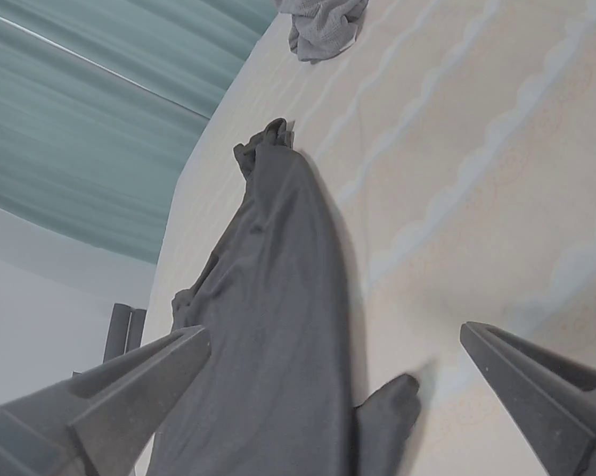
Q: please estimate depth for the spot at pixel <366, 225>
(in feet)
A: 0.6
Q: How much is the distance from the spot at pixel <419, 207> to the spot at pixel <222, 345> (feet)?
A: 0.9
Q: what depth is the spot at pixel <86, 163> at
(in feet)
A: 5.5
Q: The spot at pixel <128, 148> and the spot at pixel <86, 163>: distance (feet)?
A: 1.2
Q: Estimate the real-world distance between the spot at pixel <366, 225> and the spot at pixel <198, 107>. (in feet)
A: 5.6
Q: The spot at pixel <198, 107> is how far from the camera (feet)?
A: 5.1
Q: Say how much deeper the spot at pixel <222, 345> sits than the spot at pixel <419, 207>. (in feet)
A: 0.5
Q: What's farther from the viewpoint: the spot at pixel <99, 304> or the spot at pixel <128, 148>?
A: spot at pixel <99, 304>
